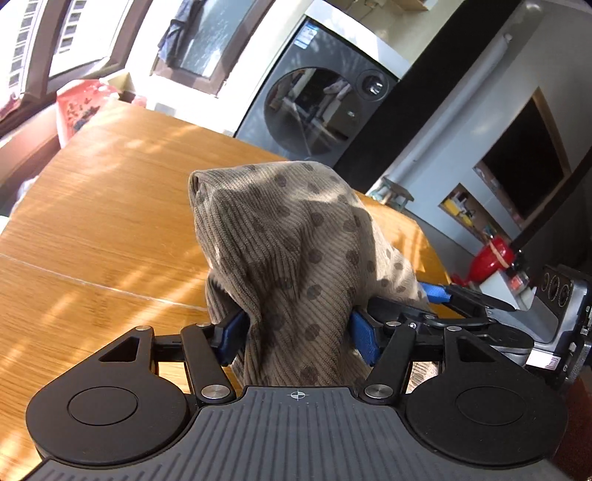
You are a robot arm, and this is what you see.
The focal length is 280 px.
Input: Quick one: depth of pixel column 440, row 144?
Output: about 1.982 m
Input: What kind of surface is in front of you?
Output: A wooden tabletop
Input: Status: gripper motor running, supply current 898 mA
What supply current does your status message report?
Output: 898 mA
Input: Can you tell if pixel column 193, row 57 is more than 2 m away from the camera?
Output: nope
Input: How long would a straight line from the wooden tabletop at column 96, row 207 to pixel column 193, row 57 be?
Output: about 1.440 m
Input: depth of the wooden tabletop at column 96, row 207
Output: about 0.166 m
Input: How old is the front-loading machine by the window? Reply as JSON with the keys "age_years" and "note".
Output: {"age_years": null, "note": "The machine's age can't be told from the photo."}
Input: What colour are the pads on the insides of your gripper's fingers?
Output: The pads are blue.
